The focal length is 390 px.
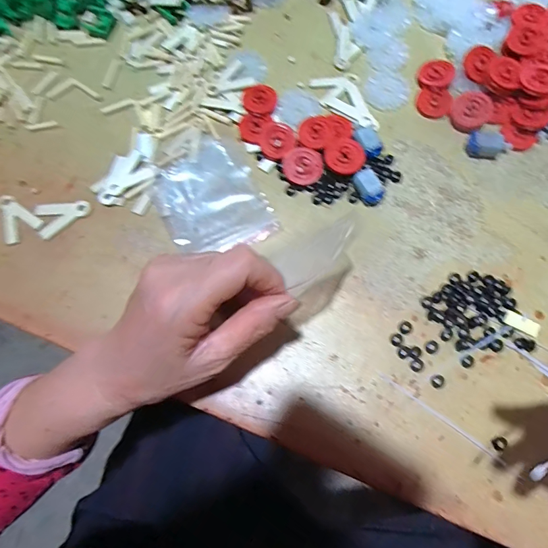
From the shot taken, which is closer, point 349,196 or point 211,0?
point 349,196

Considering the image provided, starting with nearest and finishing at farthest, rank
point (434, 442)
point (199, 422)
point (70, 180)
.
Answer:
point (434, 442) < point (70, 180) < point (199, 422)

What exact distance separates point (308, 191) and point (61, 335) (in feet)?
0.755

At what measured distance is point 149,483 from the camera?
36.6cm

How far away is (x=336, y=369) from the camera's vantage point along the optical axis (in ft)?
0.976

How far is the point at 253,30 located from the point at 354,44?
0.099 m

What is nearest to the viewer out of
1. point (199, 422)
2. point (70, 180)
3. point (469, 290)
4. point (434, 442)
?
point (434, 442)

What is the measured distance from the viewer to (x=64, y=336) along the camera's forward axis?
1.003 feet

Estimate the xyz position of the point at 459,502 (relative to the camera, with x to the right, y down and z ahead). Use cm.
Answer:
(12.7, 15.6, 26.9)

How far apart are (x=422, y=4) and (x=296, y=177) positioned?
0.723 feet

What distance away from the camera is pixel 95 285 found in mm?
314

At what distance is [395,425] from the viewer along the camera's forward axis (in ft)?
0.934

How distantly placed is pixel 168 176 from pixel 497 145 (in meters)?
0.281

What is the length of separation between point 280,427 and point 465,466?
13.3 cm

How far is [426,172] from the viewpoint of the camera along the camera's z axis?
0.340 m

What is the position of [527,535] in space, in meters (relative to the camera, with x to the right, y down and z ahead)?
(0.169, 0.174, 0.261)

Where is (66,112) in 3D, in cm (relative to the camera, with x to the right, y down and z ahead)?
(-18.9, -14.8, 35.9)

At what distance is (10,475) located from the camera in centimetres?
26.7

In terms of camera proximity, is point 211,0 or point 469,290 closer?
point 469,290

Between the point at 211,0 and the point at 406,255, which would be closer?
the point at 406,255

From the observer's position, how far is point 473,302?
1.008 ft

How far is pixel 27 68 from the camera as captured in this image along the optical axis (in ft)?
1.227

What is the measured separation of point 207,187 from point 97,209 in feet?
0.314
